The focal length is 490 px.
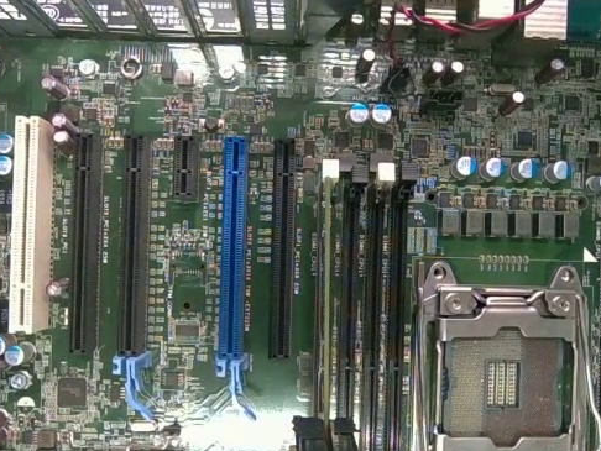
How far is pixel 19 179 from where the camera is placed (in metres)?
0.194

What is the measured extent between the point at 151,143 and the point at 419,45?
12.3 centimetres

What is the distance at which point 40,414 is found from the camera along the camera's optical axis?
0.661ft

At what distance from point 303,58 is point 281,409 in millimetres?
152

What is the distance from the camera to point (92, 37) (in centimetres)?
21.2

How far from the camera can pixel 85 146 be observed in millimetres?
201

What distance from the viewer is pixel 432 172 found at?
0.213 metres

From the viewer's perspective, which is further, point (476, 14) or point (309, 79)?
point (309, 79)

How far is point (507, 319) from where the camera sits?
7.95 inches

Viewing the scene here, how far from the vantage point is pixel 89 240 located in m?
0.205

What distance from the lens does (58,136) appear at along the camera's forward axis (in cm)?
19.7

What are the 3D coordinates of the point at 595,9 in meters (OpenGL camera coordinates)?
(0.125, 0.091, -0.208)

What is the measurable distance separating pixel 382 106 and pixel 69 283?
150mm

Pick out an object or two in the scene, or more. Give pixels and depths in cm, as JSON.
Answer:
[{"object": "ram", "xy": [325, 286], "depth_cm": 20.5}, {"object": "CPU socket", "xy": [503, 376], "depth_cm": 20.5}]

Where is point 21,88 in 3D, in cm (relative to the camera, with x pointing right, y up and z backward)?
(-11.9, 5.9, -21.0)

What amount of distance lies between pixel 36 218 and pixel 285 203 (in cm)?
10.0

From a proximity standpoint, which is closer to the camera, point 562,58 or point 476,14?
point 476,14
